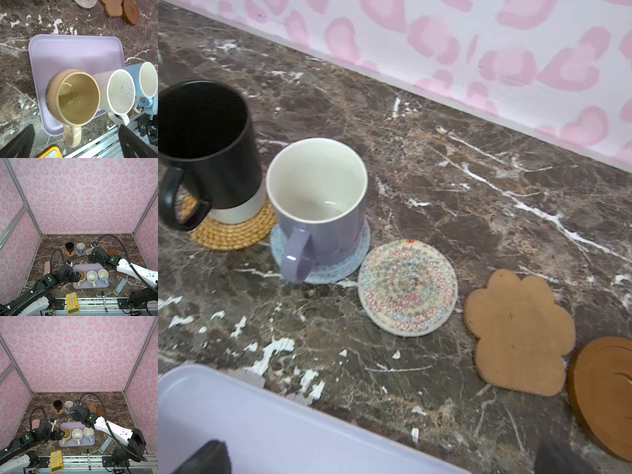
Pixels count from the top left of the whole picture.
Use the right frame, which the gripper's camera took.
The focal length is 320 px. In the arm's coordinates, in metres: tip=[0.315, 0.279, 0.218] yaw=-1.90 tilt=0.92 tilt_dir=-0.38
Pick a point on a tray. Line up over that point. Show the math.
Tray: pixel (273, 423)
Where the gripper would land: (360, 446)
Error right in the image: about -0.077 m
Error up in the image: about 0.017 m
Image right, in the arm's axes = (cos(yaw), sin(yaw)) = (cos(-1.90), sin(-1.90)) = (-0.323, -0.946)
Image up, in the arm's axes = (-sin(yaw), cos(yaw)) = (0.946, -0.323)
Move = error right * image right + error up * image up = -0.077 * (-0.323, -0.946) + 0.017 * (0.946, -0.323) = (0.041, 0.067) m
New position = tip + move = (0.315, 0.279) + (0.041, 0.067) = (0.356, 0.346) m
Distance to move = sqrt(0.041^2 + 0.067^2) = 0.079 m
Lined up before the move (within 0.02 m)? 0.079 >= 0.02, so no
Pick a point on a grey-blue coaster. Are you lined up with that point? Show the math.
Grey-blue coaster: pixel (355, 258)
Where the gripper would land: (360, 446)
Error right in the image: about -0.009 m
Error up in the image: about 0.170 m
Image right, in the arm's axes = (cos(yaw), sin(yaw)) = (cos(-1.90), sin(-1.90)) = (-0.323, -0.946)
Image up, in the arm's axes = (-sin(yaw), cos(yaw)) = (0.946, -0.323)
Move = error right * image right + error up * image up = -0.009 * (-0.323, -0.946) + 0.170 * (0.946, -0.323) = (0.164, -0.046) m
New position = tip + move = (0.315, 0.279) + (0.164, -0.046) = (0.479, 0.233) m
Distance to move = sqrt(0.164^2 + (-0.046)^2) = 0.170 m
Lined up (within 0.02 m)? 0.170 >= 0.02, so no
